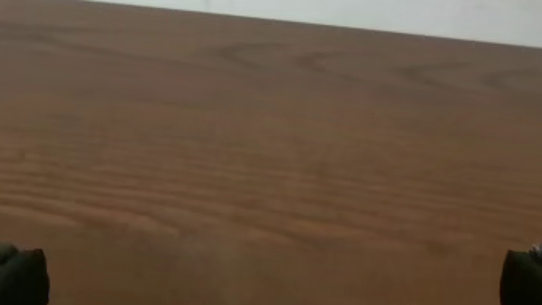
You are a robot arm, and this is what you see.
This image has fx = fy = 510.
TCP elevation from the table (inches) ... 7
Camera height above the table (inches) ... 10
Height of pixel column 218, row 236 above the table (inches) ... 0
